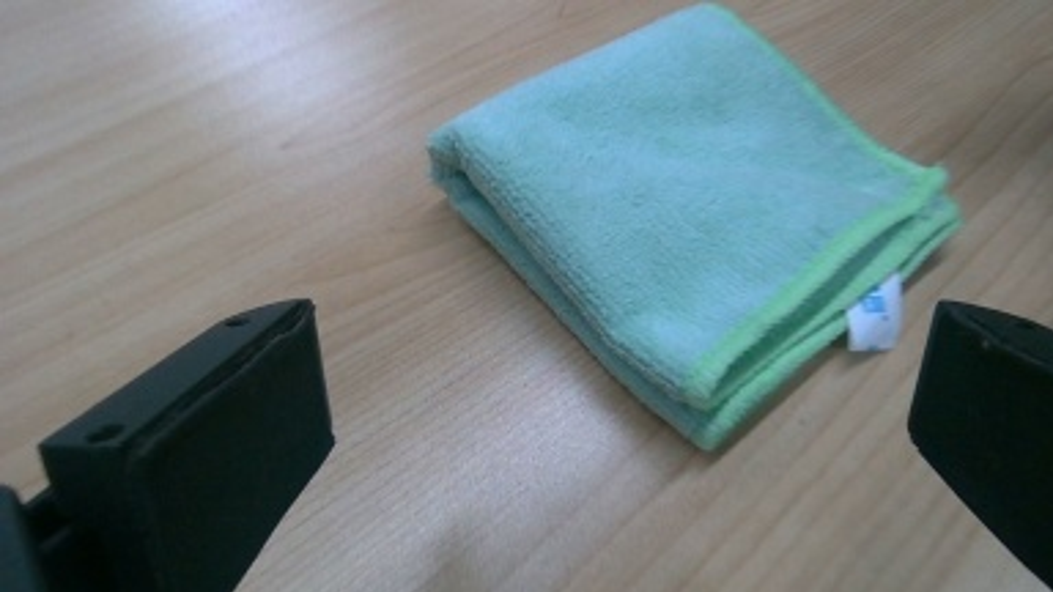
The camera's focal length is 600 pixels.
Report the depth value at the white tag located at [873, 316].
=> The depth of the white tag located at [873, 316] is 16.8 centimetres.
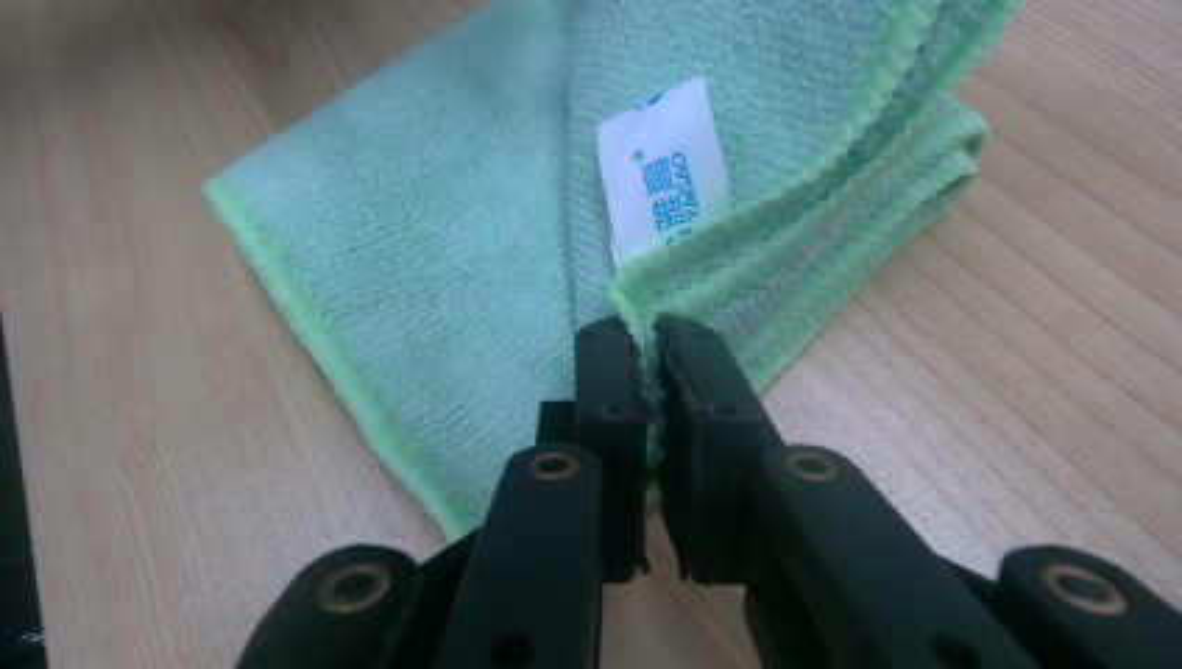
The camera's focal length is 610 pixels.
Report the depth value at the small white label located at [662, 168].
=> The depth of the small white label located at [662, 168] is 10.5 centimetres.
